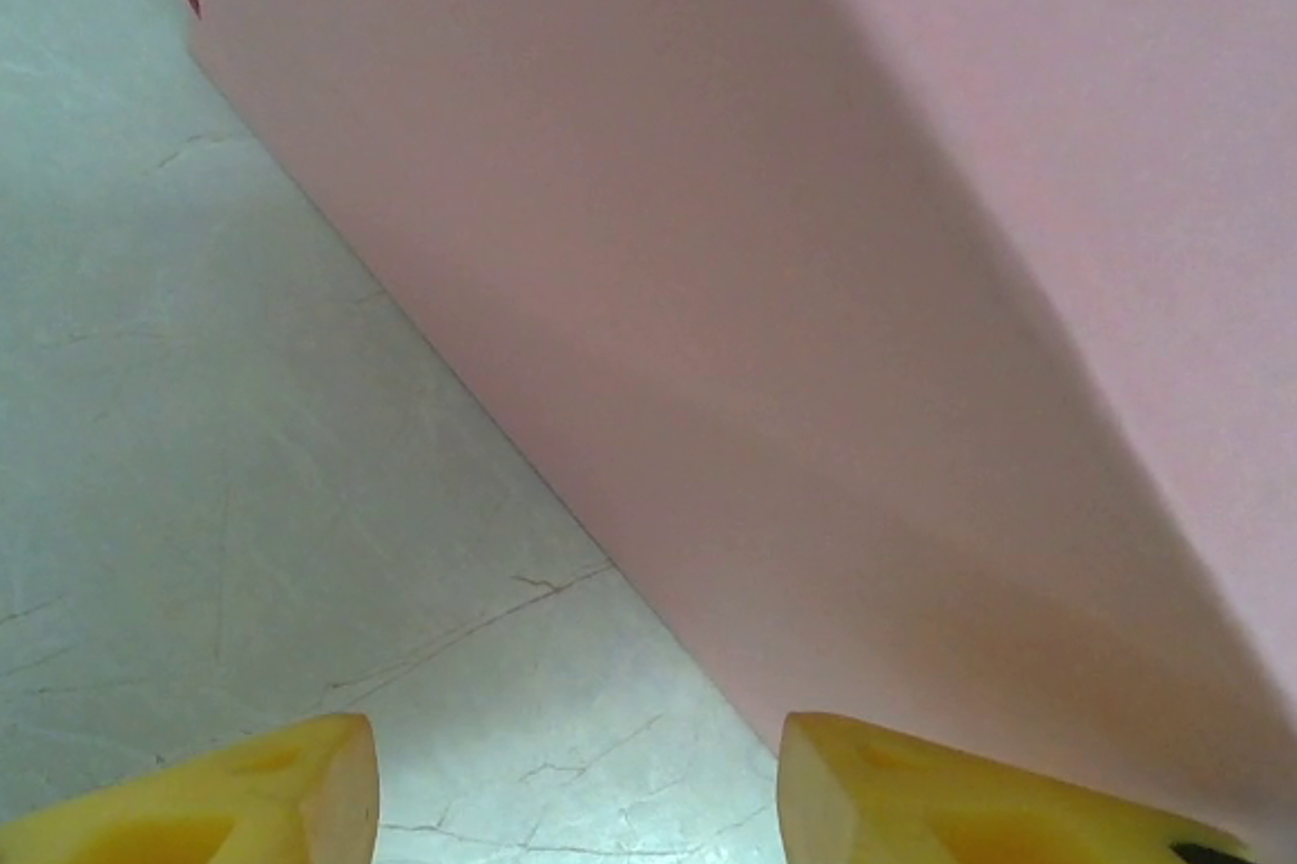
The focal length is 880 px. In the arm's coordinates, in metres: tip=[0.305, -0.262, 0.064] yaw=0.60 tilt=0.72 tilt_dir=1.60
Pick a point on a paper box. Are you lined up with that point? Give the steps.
Paper box: pixel (806, 295)
Spot straight below the gripper: (450, 700)
Error right in the image ≈ 0.000 m
Error up in the image ≈ 0.040 m
Image right, in the arm's axes = (cos(yaw), sin(yaw)) = (cos(0.60), sin(0.60)) = (0.825, 0.565)
Image up, in the arm's axes = (-sin(yaw), cos(yaw)) = (-0.565, 0.825)
Move = error right · image right + error up · image up = 0.000 · (0.825, 0.565) + 0.040 · (-0.565, 0.825) = (-0.023, 0.033) m
Target = tip + move = (0.305, -0.262) + (-0.023, 0.033) = (0.282, -0.229) m
Distance to move = √((-0.023)² + 0.033²) = 0.040 m
Lined up (within 0.02 m)? 0.040 ≥ 0.02, so no
